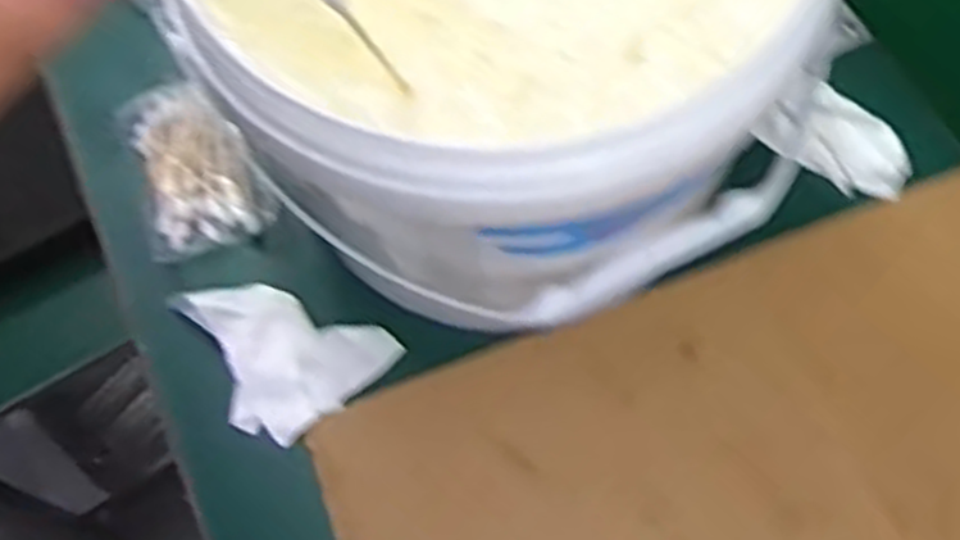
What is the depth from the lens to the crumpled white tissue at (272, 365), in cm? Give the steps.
Edges: (168, 302), (377, 380)
Actual span across the line of sight ≈ 9.8 cm
Span in pixels = √((377 - 168)² + (380 - 302)²) = 223 px
Focal length ≈ 1030 px
Depth = focal length × actual span / span in pixels = 1030 × 9.8 / 223 = 45.3 cm
